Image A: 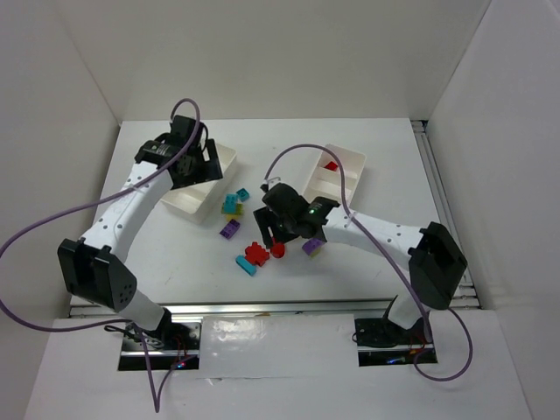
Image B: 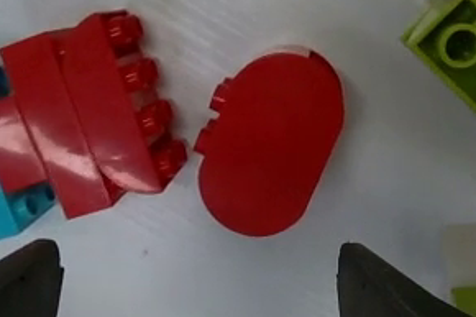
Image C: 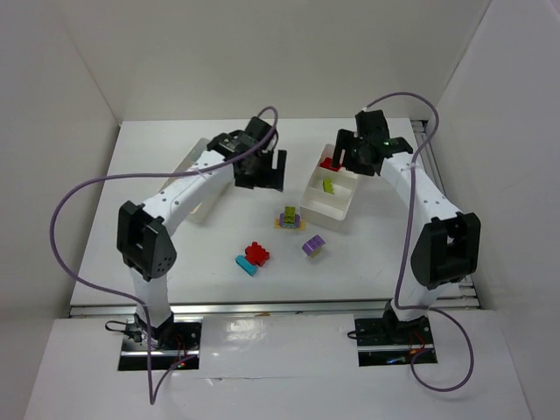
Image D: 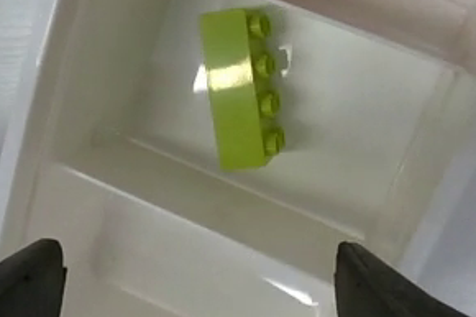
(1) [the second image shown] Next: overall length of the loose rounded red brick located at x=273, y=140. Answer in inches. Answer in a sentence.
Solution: It's 2.5 inches long.
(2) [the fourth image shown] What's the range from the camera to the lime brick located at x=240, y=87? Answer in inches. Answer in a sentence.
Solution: The depth is 10.1 inches.
